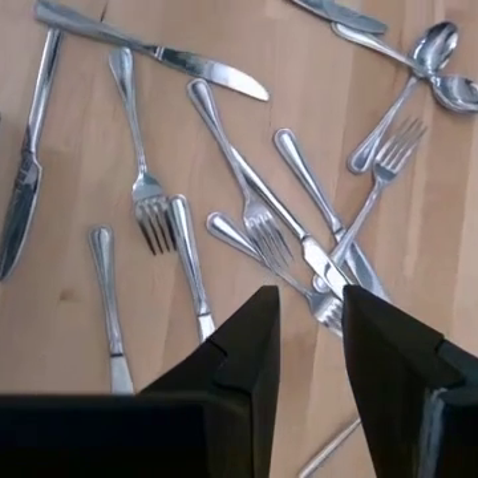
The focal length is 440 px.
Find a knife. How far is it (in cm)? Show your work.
Pixel: (27, 183)
Edge pixels: (5, 278), (60, 33)
Span in the image = sqrt((60 - 5)^2 + (278 - 33)^2) = 251 px
Actual span ≈ 21.8 cm
Depth = focal length * actual span / span in the image = 440 * 21.8 / 251 = 38.2 cm
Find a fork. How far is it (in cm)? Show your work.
Pixel: (148, 193)
Edge pixels: (116, 49), (160, 252)
Span in the image = sqrt((160 - 116)^2 + (252 - 49)^2) = 208 px
Actual span ≈ 18.7 cm
Depth = focal length * actual span / span in the image = 440 * 18.7 / 208 = 39.6 cm
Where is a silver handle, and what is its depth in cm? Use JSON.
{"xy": [181, 213], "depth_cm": 39.2}
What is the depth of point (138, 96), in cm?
39.1
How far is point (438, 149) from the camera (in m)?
0.45
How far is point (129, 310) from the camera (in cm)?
38.4
